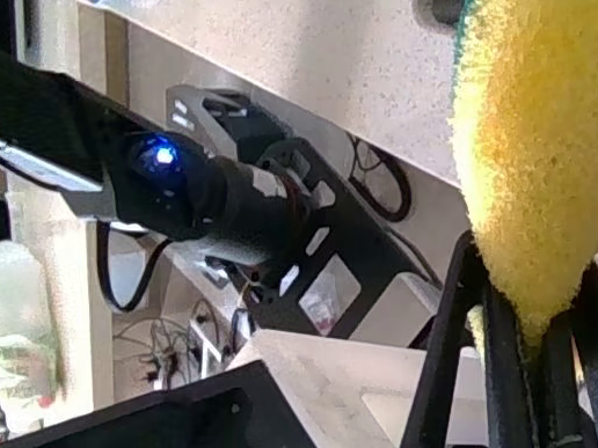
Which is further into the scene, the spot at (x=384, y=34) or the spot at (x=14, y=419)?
The spot at (x=14, y=419).
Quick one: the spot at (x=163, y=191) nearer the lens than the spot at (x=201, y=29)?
Yep.
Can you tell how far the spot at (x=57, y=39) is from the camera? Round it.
135 cm.
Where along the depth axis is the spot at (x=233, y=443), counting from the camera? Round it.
33 cm.
